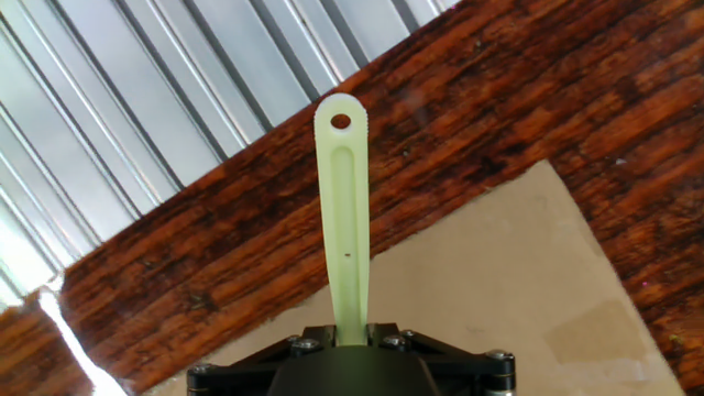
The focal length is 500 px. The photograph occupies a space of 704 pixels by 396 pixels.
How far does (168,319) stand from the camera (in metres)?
0.39

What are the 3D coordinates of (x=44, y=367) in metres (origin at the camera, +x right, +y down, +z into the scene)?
(-0.254, 0.133, 0.405)

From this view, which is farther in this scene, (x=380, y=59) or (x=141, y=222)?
(x=141, y=222)

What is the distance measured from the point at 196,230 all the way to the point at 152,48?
0.428 ft

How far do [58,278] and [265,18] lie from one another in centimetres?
25.5

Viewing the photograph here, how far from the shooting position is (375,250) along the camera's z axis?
36.3cm

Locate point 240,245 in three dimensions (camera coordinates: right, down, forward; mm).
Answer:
(-86, 30, 369)

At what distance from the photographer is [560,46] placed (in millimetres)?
321

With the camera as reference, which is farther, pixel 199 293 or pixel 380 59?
pixel 199 293

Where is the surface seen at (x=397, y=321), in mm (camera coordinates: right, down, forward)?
(31, 87, 372)

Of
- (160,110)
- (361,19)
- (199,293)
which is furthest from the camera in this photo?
(199,293)

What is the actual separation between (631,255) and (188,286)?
32.3 centimetres

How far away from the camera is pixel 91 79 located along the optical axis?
13.77 inches

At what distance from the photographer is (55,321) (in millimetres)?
395

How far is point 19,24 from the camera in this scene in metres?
0.34

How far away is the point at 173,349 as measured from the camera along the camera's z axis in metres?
0.39

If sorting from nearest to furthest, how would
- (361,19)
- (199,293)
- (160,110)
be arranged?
(361,19)
(160,110)
(199,293)

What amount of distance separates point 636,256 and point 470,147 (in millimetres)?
140

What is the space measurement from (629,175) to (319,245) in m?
0.22

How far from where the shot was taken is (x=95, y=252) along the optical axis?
0.38m

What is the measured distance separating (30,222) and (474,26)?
13.87 inches

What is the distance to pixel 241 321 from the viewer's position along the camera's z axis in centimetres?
38.3
